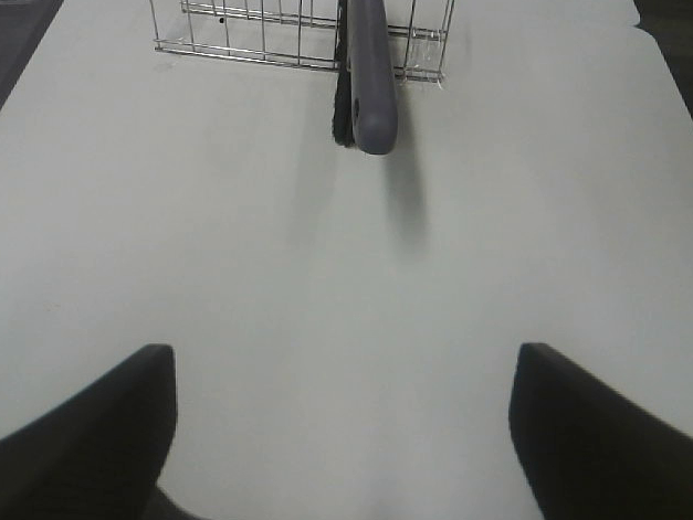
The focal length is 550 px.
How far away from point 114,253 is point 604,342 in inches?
13.99

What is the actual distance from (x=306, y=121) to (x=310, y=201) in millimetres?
100

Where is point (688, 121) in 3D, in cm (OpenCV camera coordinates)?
(33.4, -13.5, 54.3)

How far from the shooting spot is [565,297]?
0.411 meters

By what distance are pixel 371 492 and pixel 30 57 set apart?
1.668ft

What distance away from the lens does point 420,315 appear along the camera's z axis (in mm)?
393

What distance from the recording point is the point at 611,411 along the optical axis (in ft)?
0.295

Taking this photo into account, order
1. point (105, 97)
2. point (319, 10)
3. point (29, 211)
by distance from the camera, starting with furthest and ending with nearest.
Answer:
1. point (319, 10)
2. point (105, 97)
3. point (29, 211)

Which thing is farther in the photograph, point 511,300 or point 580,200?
point 580,200

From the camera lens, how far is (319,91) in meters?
0.539

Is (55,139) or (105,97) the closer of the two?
(55,139)

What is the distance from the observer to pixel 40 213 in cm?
42.5

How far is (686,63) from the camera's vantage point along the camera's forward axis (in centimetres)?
60.5

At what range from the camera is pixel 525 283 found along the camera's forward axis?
1.365 feet

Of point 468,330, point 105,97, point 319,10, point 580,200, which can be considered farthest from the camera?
point 319,10

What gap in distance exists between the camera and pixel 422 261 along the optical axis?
0.422m

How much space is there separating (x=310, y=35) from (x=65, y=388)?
43.1 centimetres

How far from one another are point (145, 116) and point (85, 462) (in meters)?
0.469

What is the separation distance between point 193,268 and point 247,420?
121 mm

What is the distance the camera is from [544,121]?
53.0cm

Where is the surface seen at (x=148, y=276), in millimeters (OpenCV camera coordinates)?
(-142, 12, 398)

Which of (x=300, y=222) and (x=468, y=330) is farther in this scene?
(x=300, y=222)

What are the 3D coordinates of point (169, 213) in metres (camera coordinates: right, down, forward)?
(-0.139, -0.037, 0.433)
